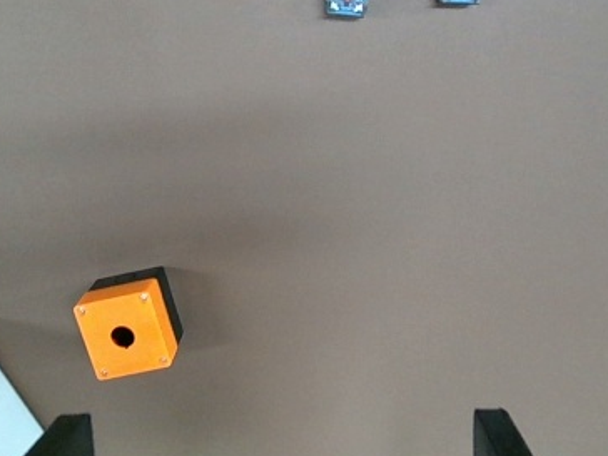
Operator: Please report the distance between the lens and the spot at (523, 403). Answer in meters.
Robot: The camera is 0.690m from the spot at (523, 403).
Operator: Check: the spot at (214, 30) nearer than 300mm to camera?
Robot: No
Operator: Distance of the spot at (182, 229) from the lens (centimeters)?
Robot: 63.6cm.
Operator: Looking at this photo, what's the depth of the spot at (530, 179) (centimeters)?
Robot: Roughly 61.2cm.
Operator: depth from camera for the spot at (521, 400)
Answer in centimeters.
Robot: It's 68.9cm away.
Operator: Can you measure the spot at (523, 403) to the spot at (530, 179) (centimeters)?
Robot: 24.6cm or so.
